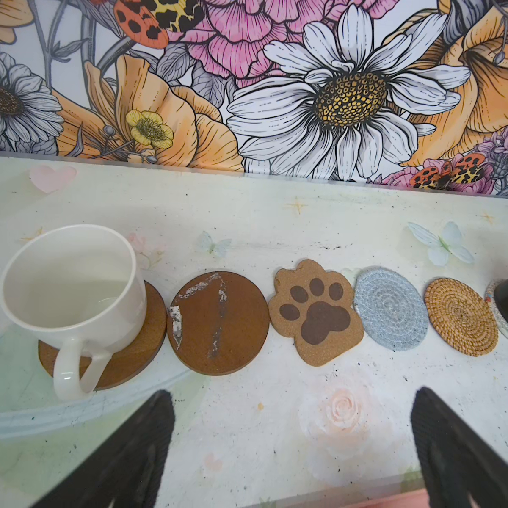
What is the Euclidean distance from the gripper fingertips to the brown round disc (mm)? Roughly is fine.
around 244 mm
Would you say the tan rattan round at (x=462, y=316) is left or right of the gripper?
right
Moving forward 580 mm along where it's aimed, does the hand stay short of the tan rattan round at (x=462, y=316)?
no
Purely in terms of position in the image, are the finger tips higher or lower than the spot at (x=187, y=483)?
higher
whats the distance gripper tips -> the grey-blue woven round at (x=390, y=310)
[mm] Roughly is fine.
around 311 mm
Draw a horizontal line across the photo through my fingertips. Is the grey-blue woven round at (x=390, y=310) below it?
no
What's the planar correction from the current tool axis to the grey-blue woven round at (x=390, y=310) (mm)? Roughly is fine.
right: 131 mm, then down: 153 mm
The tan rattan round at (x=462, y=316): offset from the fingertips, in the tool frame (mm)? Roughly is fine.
right: 238 mm, then down: 175 mm, then forward: 250 mm
